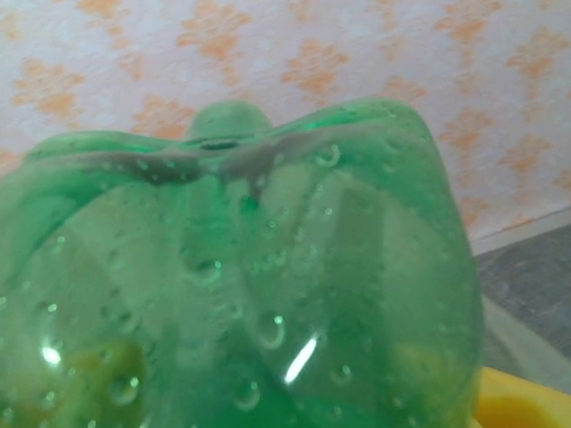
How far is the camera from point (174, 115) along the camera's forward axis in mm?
400

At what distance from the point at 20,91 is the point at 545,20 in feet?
1.519

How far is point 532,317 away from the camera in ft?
1.626

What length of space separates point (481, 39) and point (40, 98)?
1.278ft

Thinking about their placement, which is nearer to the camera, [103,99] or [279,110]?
[103,99]

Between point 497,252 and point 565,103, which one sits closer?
point 565,103

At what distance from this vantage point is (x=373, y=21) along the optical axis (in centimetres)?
38.3

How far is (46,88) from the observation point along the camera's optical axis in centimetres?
35.9

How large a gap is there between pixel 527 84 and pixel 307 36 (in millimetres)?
240

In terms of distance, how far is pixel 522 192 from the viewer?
564mm

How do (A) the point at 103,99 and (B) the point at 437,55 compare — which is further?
(B) the point at 437,55

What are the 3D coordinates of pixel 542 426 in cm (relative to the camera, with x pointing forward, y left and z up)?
(6.7, -3.6, -3.0)

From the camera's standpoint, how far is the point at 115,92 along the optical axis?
37.5 cm

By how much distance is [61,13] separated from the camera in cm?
32.5

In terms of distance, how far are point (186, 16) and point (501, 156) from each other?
0.372 metres

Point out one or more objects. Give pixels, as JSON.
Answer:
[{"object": "green plastic bottle", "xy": [228, 304]}]

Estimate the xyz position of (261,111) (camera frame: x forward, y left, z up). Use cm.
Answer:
(41.7, 2.2, 9.4)

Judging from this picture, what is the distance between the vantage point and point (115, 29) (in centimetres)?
34.1
